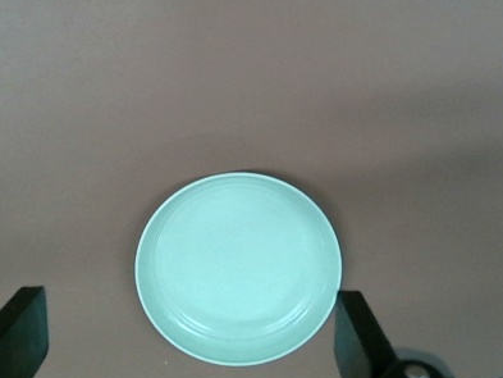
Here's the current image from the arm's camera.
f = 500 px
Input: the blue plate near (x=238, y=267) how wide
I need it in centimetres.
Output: 19.7 centimetres
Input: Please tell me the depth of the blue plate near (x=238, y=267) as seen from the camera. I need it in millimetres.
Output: 496 millimetres
